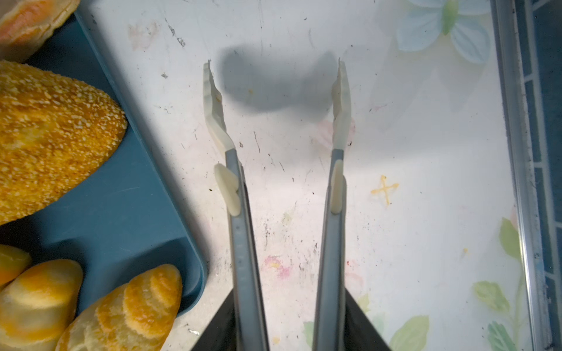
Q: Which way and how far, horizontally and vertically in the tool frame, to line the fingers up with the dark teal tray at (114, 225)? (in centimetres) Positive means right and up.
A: (-15.9, -2.9)
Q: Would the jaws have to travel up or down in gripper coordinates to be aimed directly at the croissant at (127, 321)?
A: down
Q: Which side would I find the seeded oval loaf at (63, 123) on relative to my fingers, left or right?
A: left
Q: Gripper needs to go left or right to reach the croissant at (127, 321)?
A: left
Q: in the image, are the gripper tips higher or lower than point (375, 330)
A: higher
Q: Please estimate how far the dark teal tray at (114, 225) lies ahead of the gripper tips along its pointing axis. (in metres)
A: 0.089
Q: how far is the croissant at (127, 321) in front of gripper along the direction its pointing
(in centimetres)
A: 3.0
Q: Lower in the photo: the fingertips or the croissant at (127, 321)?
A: the croissant at (127, 321)
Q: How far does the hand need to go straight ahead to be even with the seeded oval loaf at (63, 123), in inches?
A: 3.2
